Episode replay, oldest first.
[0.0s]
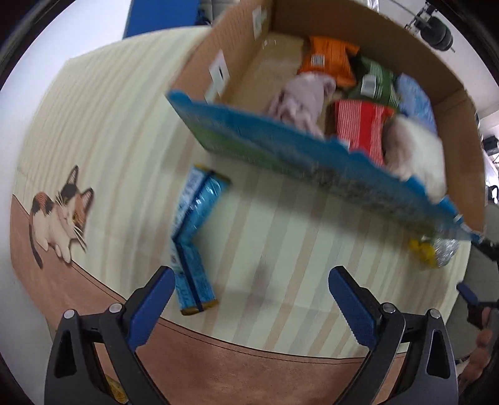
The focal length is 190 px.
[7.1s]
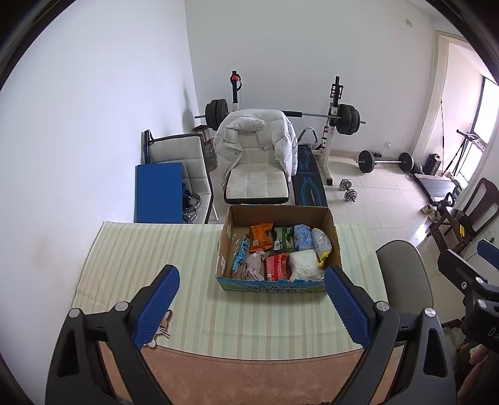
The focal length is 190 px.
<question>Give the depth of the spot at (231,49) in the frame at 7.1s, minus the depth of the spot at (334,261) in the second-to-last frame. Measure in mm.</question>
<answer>1194</answer>
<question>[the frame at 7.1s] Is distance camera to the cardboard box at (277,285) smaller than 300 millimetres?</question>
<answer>No.</answer>
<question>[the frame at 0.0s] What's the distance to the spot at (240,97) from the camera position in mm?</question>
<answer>216</answer>
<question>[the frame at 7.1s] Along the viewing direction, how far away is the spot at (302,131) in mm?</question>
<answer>2002</answer>
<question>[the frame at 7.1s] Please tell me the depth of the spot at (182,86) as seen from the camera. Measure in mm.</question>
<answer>1433</answer>
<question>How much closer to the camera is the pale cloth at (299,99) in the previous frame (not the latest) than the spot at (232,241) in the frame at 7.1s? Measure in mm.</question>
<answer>482</answer>
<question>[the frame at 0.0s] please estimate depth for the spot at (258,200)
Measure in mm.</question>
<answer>210</answer>
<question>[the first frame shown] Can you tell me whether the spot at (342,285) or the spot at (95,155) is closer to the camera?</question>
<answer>spot at (342,285)</answer>
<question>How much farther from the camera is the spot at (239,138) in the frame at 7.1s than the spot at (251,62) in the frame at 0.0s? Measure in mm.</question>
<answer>1114</answer>
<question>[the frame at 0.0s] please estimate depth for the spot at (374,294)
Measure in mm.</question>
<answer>203</answer>
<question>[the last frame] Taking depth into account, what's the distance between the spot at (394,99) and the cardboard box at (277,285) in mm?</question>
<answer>2547</answer>
